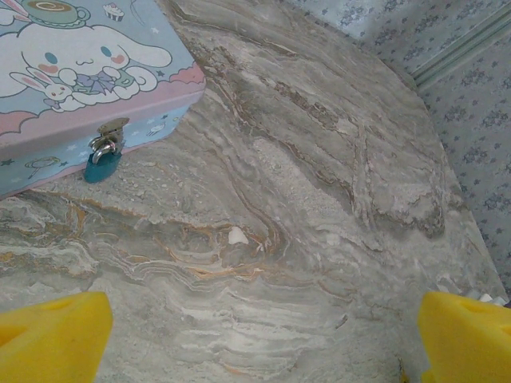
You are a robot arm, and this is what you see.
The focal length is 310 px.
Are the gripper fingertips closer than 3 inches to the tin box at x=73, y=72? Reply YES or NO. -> NO.
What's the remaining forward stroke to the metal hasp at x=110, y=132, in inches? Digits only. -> 5
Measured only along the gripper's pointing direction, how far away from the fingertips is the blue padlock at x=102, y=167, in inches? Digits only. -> 6
